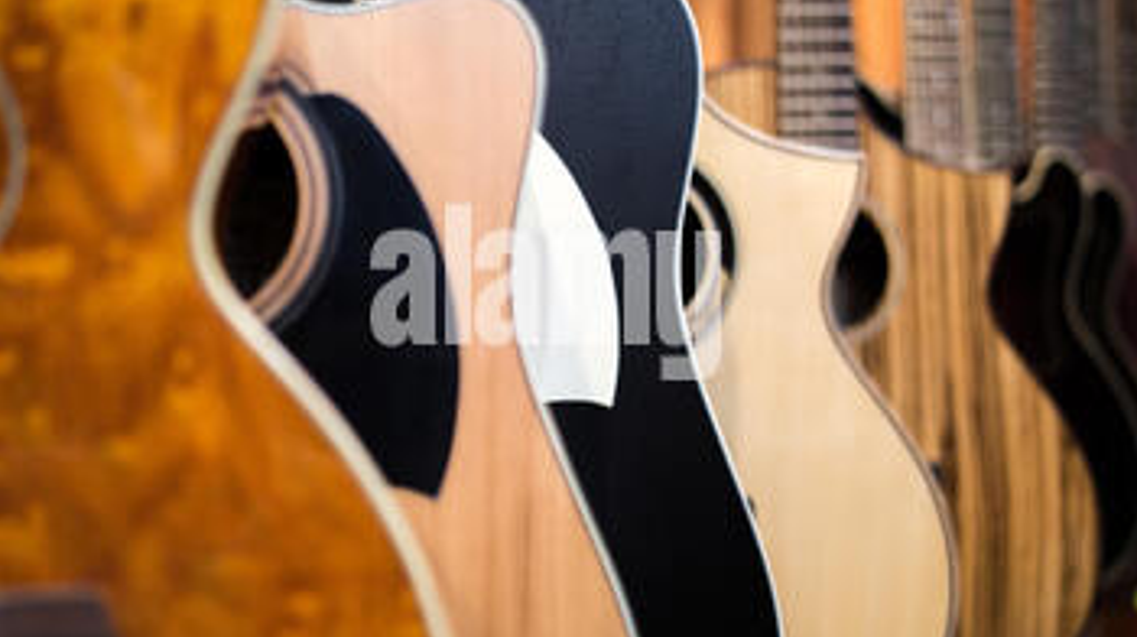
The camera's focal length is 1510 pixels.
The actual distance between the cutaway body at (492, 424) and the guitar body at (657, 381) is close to 11.4 cm.
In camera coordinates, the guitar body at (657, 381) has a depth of 91.5 cm.
